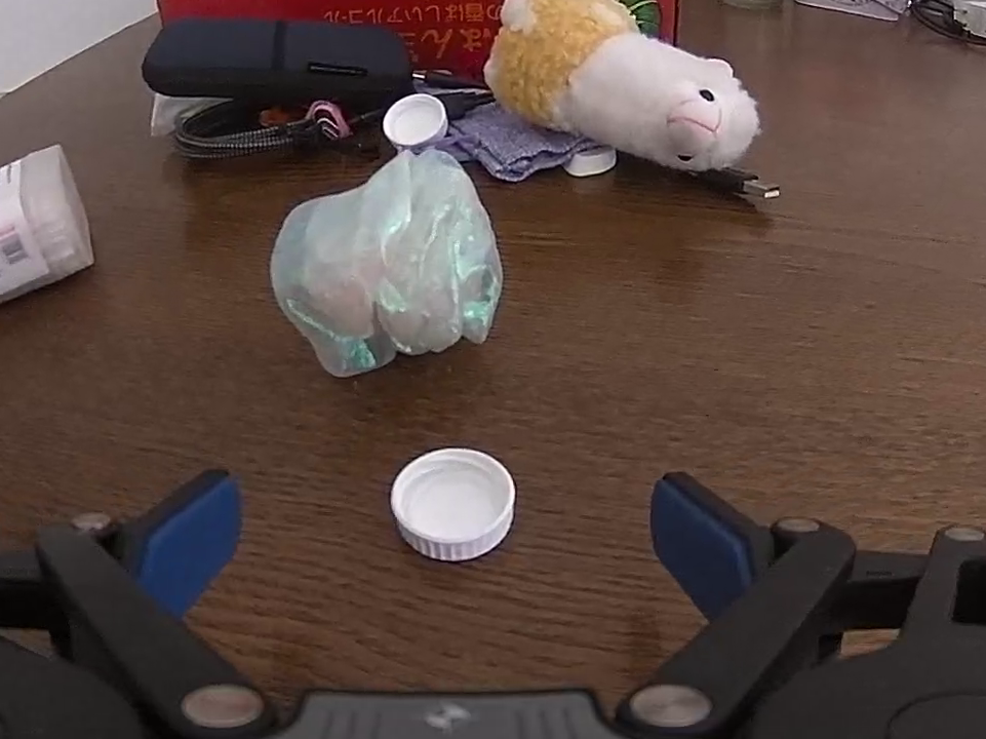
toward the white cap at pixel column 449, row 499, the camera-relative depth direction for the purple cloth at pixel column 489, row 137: closer
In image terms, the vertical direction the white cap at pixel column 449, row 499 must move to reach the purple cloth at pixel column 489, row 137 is up.
